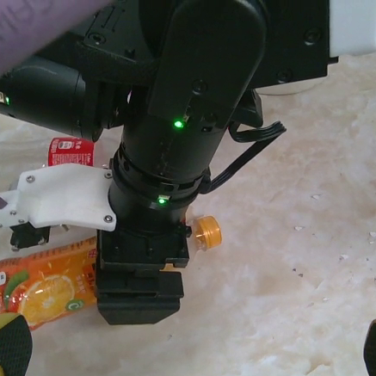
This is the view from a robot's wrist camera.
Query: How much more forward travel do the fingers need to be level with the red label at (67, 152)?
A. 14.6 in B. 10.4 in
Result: B
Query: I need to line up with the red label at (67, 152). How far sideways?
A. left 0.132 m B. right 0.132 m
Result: A
